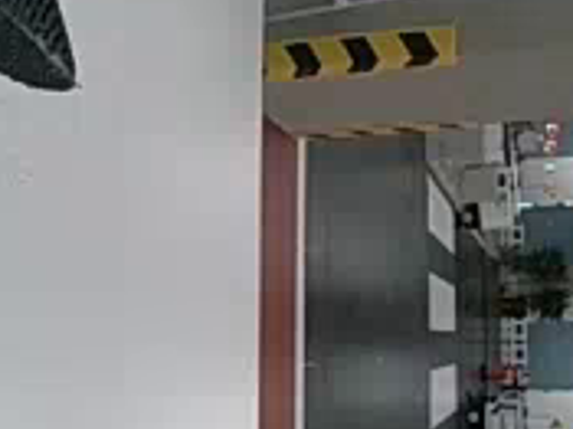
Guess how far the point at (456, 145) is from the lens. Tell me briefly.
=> The point at (456, 145) sits about 6.77 metres away.
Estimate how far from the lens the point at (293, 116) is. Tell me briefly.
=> Somewhere near 2.86 metres.
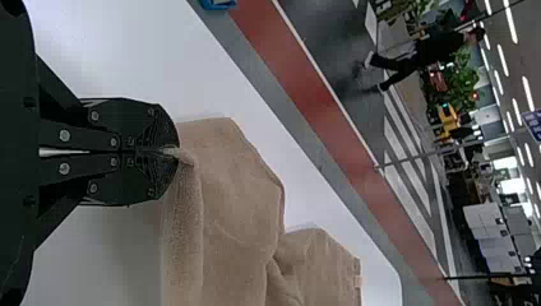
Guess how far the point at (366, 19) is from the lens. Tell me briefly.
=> The point at (366, 19) sits about 6.25 metres away.
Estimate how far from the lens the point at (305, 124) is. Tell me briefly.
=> Somewhere near 2.44 metres.
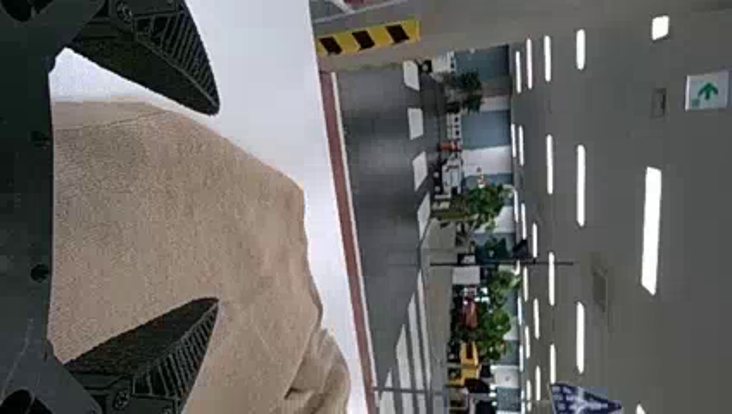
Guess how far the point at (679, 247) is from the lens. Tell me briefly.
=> The point at (679, 247) sits about 3.21 metres away.
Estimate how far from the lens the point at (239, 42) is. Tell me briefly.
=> Somewhere near 0.38 metres.
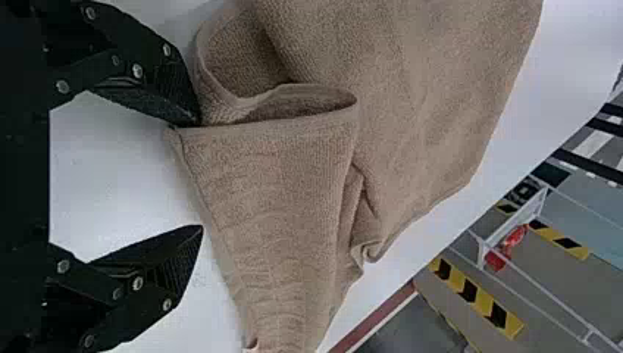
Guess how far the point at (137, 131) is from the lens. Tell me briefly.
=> The point at (137, 131) sits about 0.18 metres away.
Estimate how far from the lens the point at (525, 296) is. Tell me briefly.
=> Somewhere near 1.79 metres.
